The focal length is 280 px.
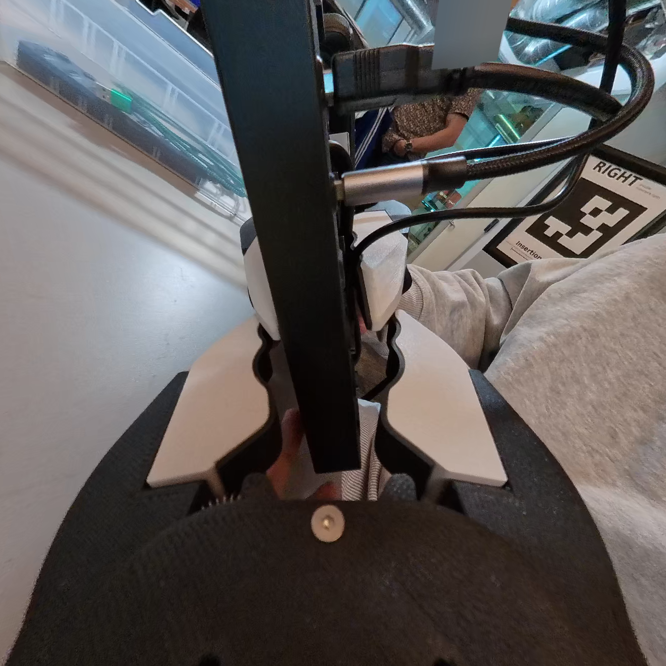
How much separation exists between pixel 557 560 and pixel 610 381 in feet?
0.81

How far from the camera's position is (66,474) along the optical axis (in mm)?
108

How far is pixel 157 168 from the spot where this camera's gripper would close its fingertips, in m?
0.30

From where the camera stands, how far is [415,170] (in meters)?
0.07

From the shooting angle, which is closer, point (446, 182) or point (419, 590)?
point (419, 590)

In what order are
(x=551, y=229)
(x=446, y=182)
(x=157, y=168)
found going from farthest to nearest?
(x=551, y=229), (x=157, y=168), (x=446, y=182)

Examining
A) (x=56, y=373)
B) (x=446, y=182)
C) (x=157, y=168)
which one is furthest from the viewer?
(x=157, y=168)

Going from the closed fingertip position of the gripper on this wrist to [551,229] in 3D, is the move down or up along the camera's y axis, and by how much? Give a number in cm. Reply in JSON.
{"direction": "up", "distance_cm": 24.7}

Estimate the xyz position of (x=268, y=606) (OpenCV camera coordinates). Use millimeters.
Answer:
(-9, 40, 41)

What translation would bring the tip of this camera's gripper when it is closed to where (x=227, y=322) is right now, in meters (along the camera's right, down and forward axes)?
(-0.080, 0.000, 0.071)

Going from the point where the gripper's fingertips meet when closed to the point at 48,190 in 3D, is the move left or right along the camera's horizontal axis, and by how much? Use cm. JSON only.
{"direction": "left", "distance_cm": 19.4}

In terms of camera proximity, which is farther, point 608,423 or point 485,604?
point 608,423

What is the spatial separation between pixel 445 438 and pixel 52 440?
0.483 ft

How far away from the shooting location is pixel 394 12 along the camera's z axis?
14.449ft

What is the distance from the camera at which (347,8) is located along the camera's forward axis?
14.637ft

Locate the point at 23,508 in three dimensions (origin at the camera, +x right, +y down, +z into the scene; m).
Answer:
(-0.106, 0.060, 0.096)

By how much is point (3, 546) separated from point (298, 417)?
105mm

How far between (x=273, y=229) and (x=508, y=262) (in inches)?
33.17

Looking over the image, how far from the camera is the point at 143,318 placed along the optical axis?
0.568 ft

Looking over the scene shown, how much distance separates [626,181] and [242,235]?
866 millimetres

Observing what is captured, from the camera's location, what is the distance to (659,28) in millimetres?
2087

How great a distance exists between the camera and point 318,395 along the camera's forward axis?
0.326ft

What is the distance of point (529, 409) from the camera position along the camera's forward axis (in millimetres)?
231

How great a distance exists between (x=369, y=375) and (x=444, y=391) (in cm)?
25.2

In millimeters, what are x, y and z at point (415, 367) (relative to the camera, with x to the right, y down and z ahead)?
(27, 11, 92)

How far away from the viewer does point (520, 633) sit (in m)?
0.04

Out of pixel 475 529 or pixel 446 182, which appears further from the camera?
pixel 446 182
